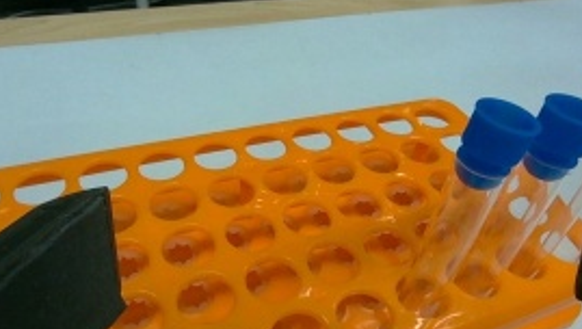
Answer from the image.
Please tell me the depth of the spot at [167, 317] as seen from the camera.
I'd estimate 14.1 cm.
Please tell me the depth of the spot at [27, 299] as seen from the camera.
I'd estimate 6.2 cm.
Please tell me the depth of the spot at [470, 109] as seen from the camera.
I'd estimate 34.2 cm.
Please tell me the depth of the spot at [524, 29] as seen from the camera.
I'd estimate 46.7 cm.
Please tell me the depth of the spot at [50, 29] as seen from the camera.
I'd estimate 41.7 cm.
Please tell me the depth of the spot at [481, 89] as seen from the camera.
I'd estimate 36.6 cm.
